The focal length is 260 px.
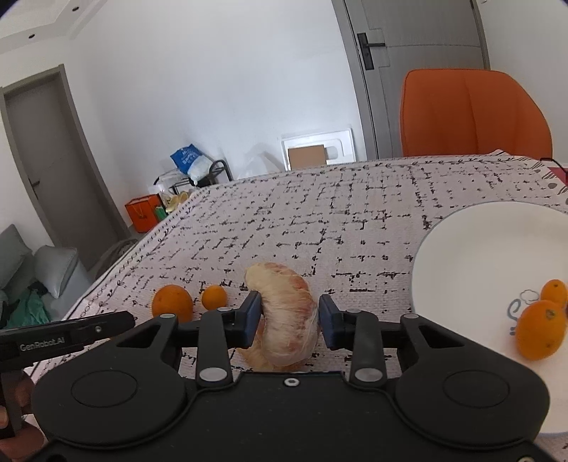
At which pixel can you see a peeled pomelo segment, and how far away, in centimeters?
(289, 313), 12.4 centimeters

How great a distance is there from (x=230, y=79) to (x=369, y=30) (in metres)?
0.958

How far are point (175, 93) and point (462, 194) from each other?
2.046 meters

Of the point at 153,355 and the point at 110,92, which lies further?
the point at 110,92

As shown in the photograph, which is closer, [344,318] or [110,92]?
[344,318]

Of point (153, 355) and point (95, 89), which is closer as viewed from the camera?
point (153, 355)

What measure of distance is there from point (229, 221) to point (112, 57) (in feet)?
7.966

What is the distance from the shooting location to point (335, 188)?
14.88 inches

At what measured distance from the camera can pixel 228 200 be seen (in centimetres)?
45.7

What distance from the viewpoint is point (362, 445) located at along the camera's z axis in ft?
0.116

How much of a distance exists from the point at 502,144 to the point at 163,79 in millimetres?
2135

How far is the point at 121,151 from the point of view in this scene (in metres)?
2.075

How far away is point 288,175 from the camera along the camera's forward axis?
48.2cm

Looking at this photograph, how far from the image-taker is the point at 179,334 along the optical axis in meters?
0.083

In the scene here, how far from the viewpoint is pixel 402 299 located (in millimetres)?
190

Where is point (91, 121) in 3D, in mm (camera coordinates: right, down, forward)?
(-1980, -1116, 1873)

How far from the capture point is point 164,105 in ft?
5.713

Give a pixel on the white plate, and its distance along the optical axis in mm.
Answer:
(479, 249), 181 mm

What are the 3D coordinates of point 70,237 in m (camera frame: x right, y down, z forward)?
(-2.106, 0.021, 1.873)
